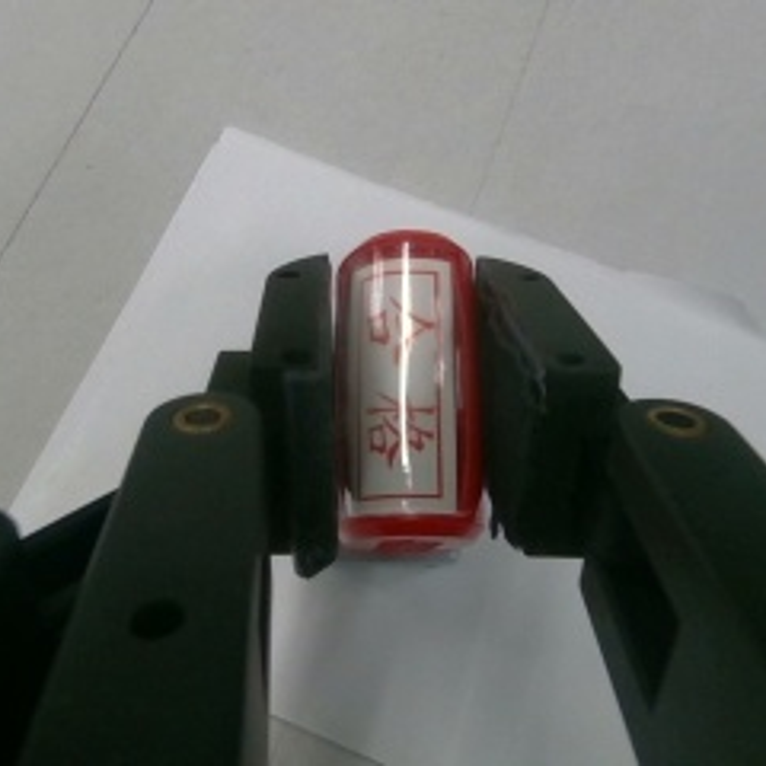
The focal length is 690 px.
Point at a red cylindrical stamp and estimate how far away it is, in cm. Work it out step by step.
Location: (406, 390)
Edges: (408, 231), (408, 550)
Size in pixels = 550 - 231 = 319 px
Real size ~ 4.9 cm
Depth = focal length * real size / size in pixels = 690 * 4.9 / 319 = 10.6 cm
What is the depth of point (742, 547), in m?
0.060
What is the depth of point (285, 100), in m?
0.160
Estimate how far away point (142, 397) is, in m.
0.139
